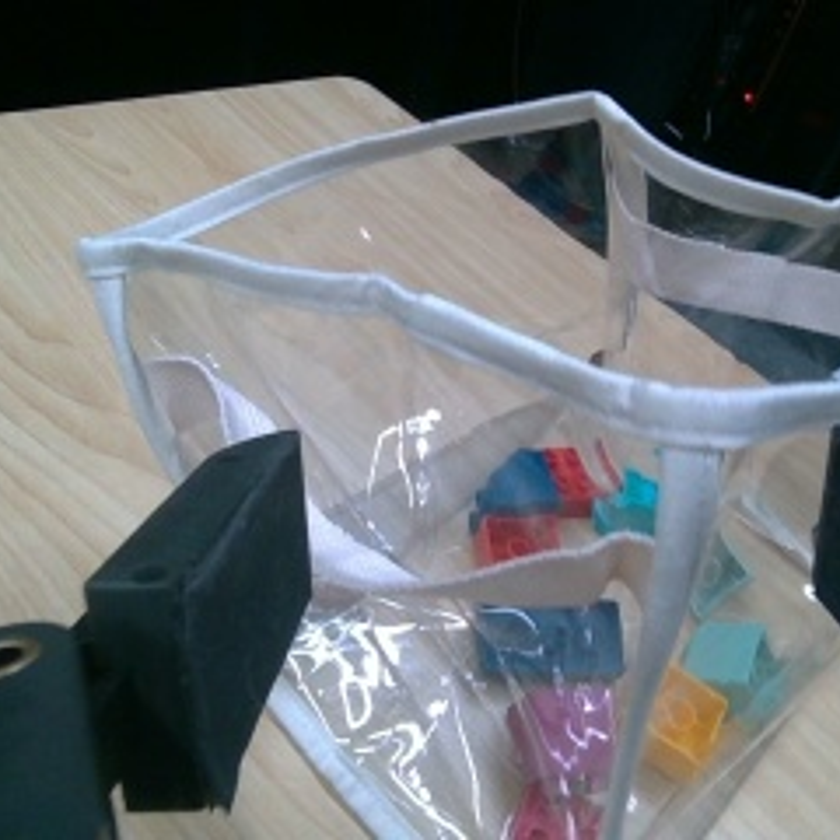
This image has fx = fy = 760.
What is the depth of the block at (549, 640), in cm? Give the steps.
Actual span ≈ 6.1 cm
Edges: (477, 640), (621, 640)
Apparent span = 621 - 477 = 144 px
Depth = focal length × actual span / apparent span = 760 × 6.1 / 144 = 32.2 cm
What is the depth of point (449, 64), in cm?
161.0
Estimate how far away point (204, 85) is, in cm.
143.4
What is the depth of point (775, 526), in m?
0.397
